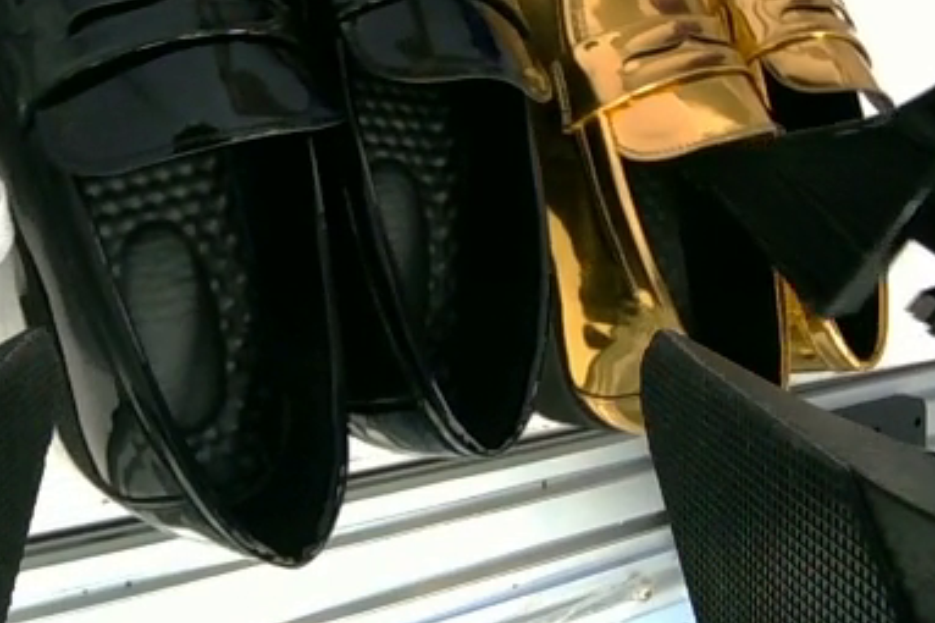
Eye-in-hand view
<question>Distance the end effector must still advance to come level with the glossy black pointed loafers at (174, 147)?</question>
<answer>~98 mm</answer>
<question>The glossy black pointed loafers at (174, 147) are on the left or the right of the end effector?</question>
<answer>left</answer>
